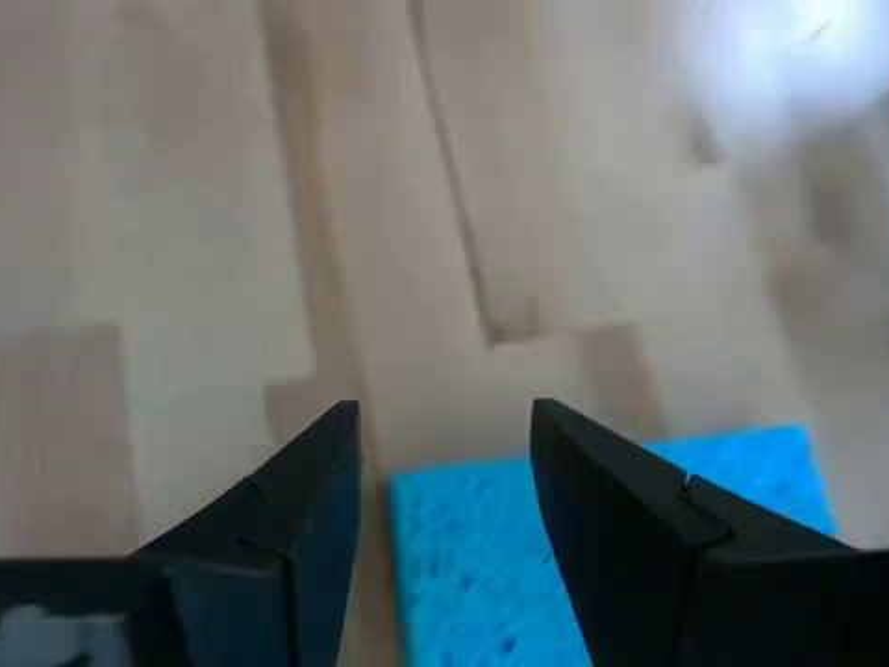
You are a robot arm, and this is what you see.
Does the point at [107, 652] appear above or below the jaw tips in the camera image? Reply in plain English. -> The point at [107, 652] appears below the jaw tips in the camera image.
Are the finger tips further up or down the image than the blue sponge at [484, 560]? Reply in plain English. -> In the image, the finger tips appear further up.
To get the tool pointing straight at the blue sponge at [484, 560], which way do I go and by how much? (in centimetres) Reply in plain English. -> 0.8 centimetres to the right and 4.3 centimetres down, then it's aligned.
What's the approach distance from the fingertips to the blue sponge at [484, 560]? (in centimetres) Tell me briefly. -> Something like 1.6 centimetres.
